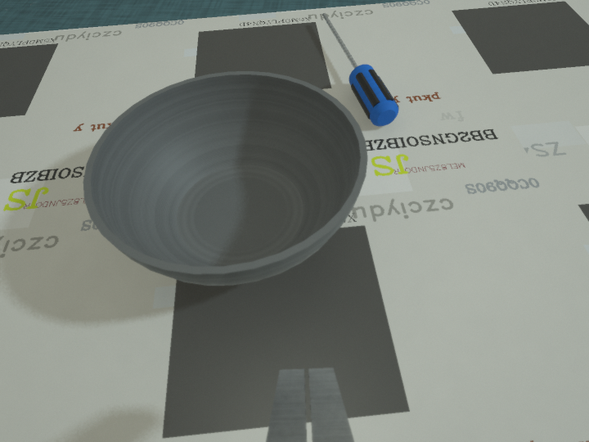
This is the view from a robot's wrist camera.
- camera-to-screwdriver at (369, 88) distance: 25 cm.
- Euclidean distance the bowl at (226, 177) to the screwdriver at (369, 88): 10 cm.
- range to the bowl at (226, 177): 23 cm.
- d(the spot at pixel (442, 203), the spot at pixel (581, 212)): 7 cm.
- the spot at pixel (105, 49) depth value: 32 cm.
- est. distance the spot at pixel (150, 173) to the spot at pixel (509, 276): 18 cm.
